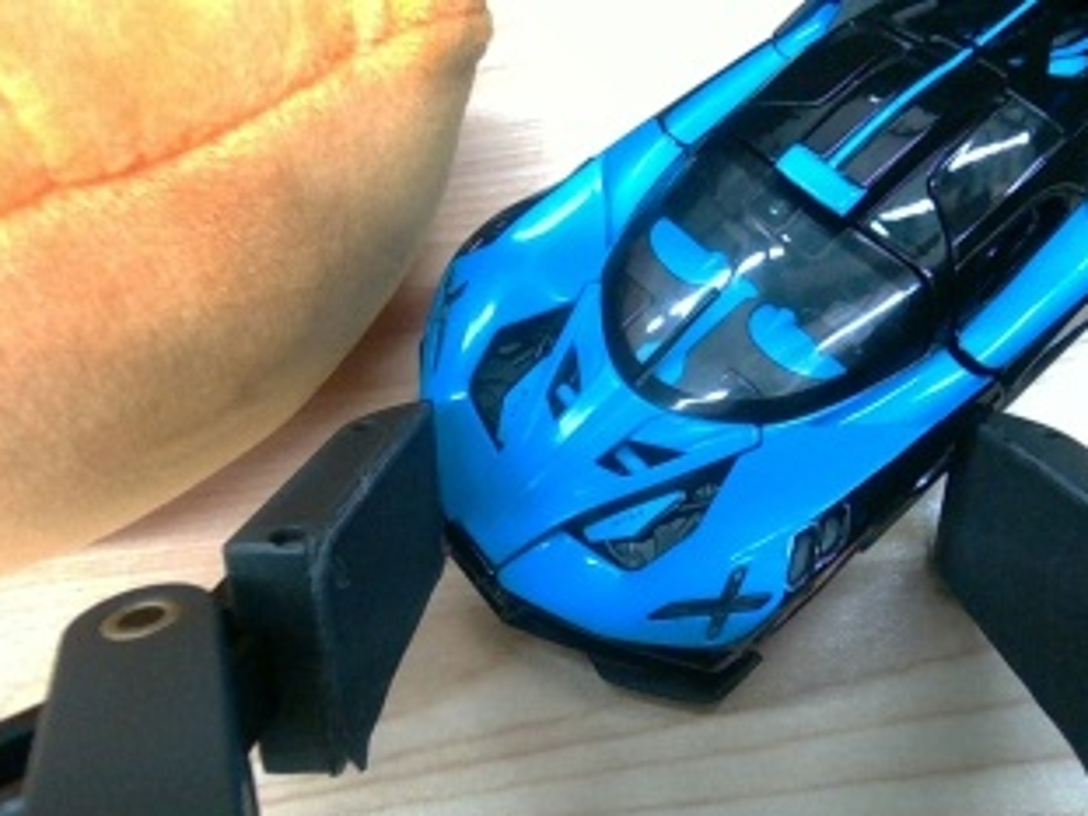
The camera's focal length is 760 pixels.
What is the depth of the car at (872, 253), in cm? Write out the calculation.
True span ≈ 4.9 cm
Edge pixels: (702, 85), (1013, 393)
Span in the image = √((1013 - 702)² + (393 - 85)²) = 438 px
Depth = focal length × true span / span in the image = 760 × 4.9 / 438 = 8.5 cm
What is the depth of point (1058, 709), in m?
0.072
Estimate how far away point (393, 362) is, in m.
0.130
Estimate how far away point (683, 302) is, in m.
0.081
